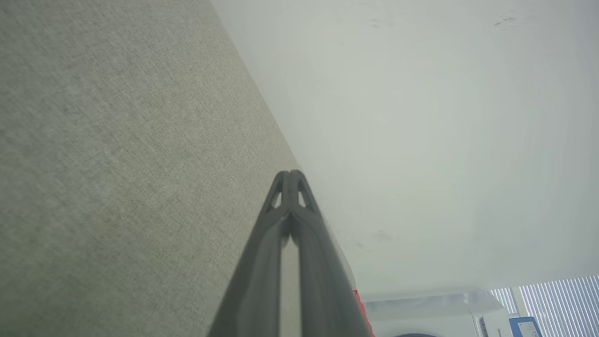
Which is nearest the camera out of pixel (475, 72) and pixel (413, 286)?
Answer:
pixel (475, 72)
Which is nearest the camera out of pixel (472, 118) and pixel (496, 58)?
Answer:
pixel (496, 58)
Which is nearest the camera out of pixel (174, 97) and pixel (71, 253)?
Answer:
pixel (71, 253)
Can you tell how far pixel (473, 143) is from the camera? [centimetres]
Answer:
approx. 63.3 cm
